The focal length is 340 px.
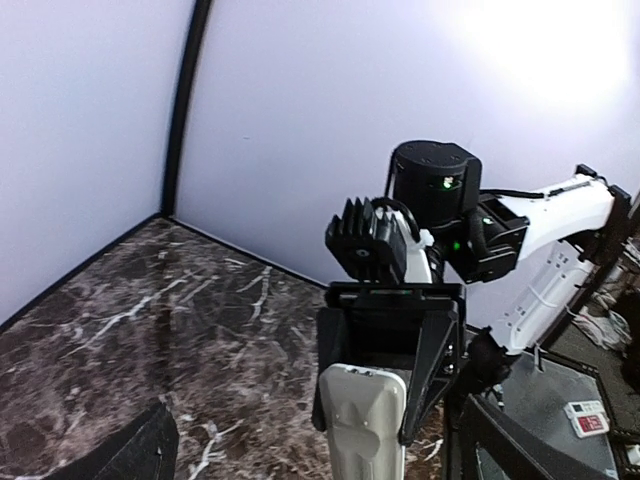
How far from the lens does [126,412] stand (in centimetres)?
37.3

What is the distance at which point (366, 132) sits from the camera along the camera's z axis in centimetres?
64.1

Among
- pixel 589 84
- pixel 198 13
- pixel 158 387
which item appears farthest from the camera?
pixel 198 13

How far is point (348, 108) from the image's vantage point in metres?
0.63

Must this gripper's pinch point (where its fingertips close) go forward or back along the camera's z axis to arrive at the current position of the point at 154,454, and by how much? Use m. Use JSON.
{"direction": "back", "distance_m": 0.018}

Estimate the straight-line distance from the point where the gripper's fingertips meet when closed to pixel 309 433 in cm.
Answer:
40.8

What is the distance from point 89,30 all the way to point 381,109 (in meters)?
0.53

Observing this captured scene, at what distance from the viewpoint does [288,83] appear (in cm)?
64.1

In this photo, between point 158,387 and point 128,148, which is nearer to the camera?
point 158,387

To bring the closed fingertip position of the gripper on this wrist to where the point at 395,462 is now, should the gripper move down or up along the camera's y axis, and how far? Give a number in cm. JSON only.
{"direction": "down", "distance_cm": 7.5}

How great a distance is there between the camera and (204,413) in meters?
0.41

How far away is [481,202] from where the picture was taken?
316 millimetres

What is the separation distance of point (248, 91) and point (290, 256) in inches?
15.21

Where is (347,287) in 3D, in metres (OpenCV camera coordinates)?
(0.026, 0.033, 0.243)

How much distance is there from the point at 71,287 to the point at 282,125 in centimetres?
51.9

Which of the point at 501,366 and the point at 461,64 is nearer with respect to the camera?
the point at 501,366

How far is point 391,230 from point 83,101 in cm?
54.4

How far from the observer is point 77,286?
1.685ft

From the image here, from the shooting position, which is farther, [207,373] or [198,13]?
[198,13]

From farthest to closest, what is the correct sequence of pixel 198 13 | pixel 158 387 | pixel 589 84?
1. pixel 198 13
2. pixel 589 84
3. pixel 158 387

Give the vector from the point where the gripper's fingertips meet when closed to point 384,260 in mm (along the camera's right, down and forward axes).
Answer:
(38, -44, 94)

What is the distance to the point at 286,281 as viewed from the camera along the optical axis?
711 mm

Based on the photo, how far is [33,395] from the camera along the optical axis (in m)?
0.33

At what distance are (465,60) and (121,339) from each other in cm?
75.6

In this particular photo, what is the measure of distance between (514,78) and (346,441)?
0.64 meters

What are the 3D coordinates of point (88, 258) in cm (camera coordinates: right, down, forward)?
(-45.5, 3.5, 59.9)

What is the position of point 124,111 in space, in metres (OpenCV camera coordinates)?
(-0.355, -0.247, 0.554)
